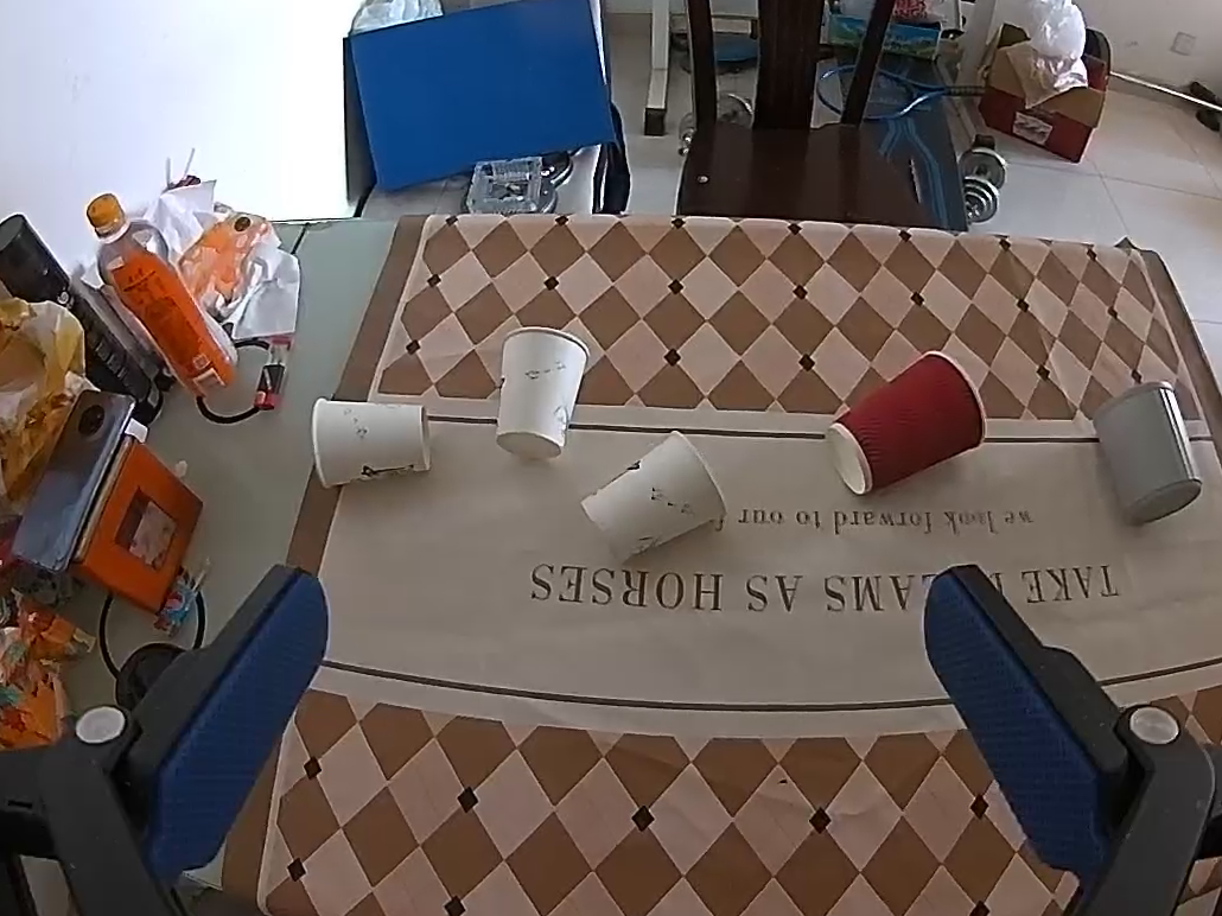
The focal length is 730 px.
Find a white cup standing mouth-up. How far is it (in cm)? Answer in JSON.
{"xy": [540, 389], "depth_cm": 57.2}
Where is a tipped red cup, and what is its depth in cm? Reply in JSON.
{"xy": [908, 422], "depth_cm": 52.4}
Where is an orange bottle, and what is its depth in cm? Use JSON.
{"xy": [163, 304], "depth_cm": 54.4}
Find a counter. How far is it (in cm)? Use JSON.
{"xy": [854, 693], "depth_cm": 46.8}
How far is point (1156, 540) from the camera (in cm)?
50.9
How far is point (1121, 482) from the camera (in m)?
0.52
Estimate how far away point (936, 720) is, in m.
0.45
